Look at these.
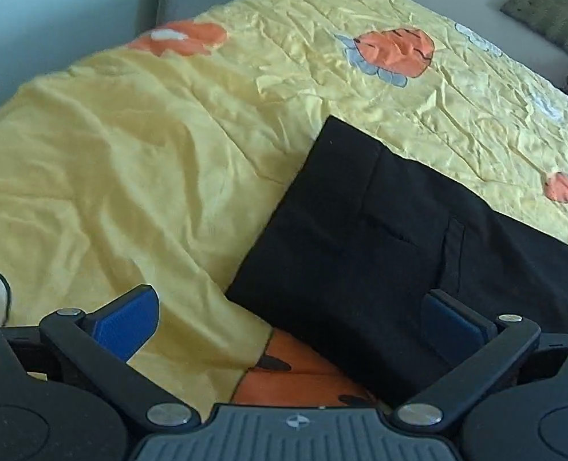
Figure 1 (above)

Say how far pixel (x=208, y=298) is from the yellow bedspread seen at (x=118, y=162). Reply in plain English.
Straight-line distance, pixel (x=208, y=298) to the yellow bedspread seen at (x=118, y=162): 9.1 cm.
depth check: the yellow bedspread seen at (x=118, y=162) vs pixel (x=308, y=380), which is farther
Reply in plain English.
Of the yellow bedspread seen at (x=118, y=162) and pixel (x=308, y=380), the one farther from the camera is the yellow bedspread seen at (x=118, y=162).
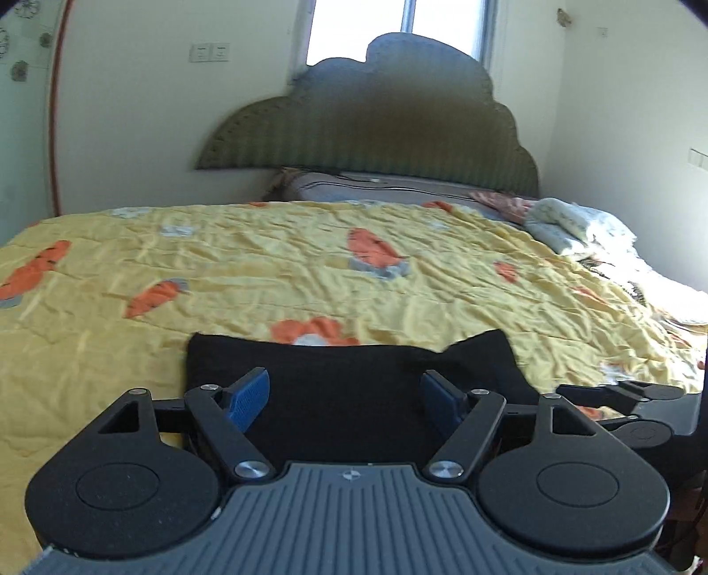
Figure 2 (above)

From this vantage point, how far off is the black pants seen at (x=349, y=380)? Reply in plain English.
The camera is separated from the black pants seen at (x=349, y=380) by 25.0 cm.
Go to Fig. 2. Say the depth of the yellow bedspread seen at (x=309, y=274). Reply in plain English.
The camera is separated from the yellow bedspread seen at (x=309, y=274) by 44.4 cm.
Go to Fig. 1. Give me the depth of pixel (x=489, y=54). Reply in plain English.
The distance between the lens and pixel (x=489, y=54) is 62.8 cm.
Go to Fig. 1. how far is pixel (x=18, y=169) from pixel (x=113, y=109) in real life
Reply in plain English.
The Euclidean distance from pixel (x=113, y=109) to pixel (x=18, y=169) measures 7.7 cm.
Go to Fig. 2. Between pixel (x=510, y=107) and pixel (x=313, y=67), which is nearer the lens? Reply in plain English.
Of pixel (x=313, y=67) and pixel (x=510, y=107), nearest the camera position is pixel (x=313, y=67).
